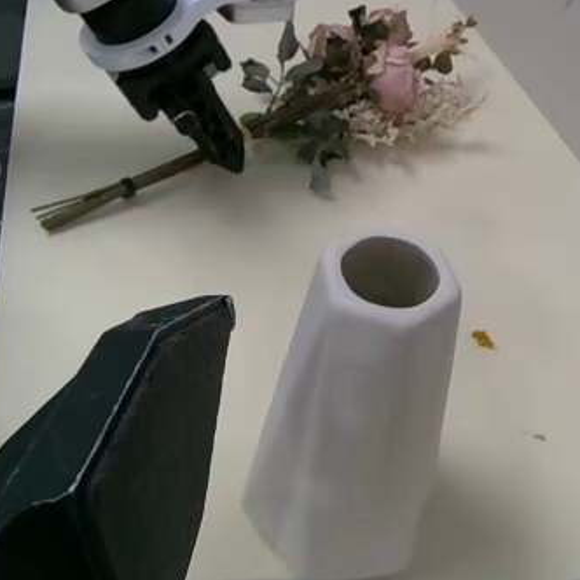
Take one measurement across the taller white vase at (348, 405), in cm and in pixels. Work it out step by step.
Actual size ≈ 5.9 cm
Edges: (276, 385), (439, 432)
Size in pixels = √((439 − 276)² + (432 − 385)²) = 170 px
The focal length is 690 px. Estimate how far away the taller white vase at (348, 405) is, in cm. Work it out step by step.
Depth = focal length × actual size / size in pixels = 690 × 5.9 / 170 = 23.9 cm
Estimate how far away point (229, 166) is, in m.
0.439
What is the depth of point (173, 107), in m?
0.404
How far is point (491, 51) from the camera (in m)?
0.666
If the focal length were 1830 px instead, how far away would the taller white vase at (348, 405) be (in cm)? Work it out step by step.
Depth = focal length × actual size / size in pixels = 1830 × 5.9 / 170 = 63.5 cm
